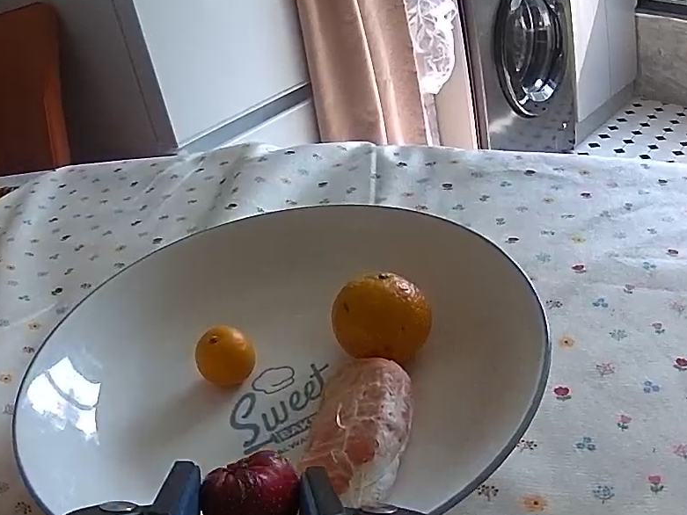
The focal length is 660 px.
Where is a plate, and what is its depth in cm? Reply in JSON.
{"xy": [114, 401], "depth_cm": 28.1}
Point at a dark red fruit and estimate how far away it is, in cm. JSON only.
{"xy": [252, 496], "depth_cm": 13.2}
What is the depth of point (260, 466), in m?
0.137
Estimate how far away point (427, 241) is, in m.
0.287
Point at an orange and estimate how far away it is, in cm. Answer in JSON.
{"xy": [378, 309], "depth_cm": 25.2}
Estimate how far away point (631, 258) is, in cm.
29.3
